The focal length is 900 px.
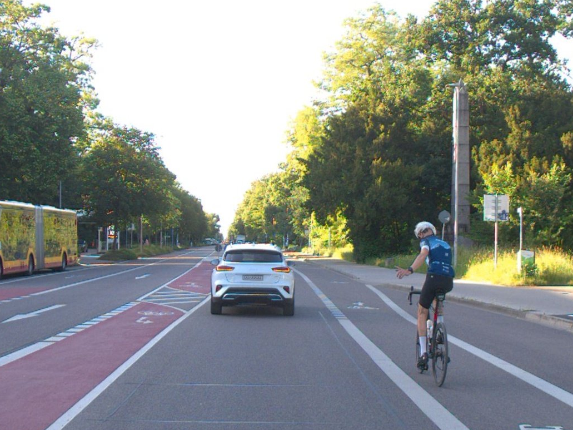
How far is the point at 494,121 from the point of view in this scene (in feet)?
203

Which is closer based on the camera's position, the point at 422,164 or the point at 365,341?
the point at 365,341

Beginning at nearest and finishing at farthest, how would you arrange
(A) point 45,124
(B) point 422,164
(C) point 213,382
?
1. (C) point 213,382
2. (A) point 45,124
3. (B) point 422,164

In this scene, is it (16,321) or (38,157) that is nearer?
(16,321)

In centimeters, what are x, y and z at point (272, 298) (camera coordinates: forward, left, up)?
(1809, 28, -160)

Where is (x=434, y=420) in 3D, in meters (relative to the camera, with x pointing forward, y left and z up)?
(7.99, -1.32, -1.75)

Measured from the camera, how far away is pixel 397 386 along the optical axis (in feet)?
32.4

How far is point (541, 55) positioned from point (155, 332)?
5294 centimetres

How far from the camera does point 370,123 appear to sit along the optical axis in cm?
6367

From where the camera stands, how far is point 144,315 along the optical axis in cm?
1895

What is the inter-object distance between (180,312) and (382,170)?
137 ft

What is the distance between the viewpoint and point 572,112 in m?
60.7

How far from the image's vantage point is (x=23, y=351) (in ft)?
40.5

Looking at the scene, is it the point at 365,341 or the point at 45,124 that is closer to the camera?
the point at 365,341

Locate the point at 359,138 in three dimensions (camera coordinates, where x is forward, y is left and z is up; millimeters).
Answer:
(65164, -5245, 5246)

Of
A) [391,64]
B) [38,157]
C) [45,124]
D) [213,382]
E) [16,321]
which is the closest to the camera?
[213,382]

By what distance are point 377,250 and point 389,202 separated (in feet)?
13.6

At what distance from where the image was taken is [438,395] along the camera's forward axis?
9.27 m

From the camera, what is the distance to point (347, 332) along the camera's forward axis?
52.7ft

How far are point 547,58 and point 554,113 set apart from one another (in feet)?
19.2

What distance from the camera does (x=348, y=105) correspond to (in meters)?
64.5

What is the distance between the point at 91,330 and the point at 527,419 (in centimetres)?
916

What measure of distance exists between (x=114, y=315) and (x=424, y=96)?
5053 centimetres
